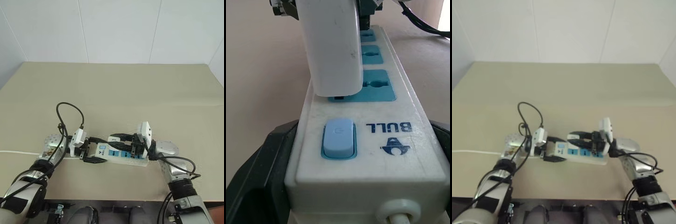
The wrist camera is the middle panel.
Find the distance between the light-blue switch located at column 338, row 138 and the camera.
7.6 cm
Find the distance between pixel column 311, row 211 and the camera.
7.5 cm
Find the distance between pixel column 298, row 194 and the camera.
7.0 cm
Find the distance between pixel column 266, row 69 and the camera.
20.6 cm
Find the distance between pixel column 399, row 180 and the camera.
6.6 cm
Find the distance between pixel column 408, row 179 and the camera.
6.5 cm
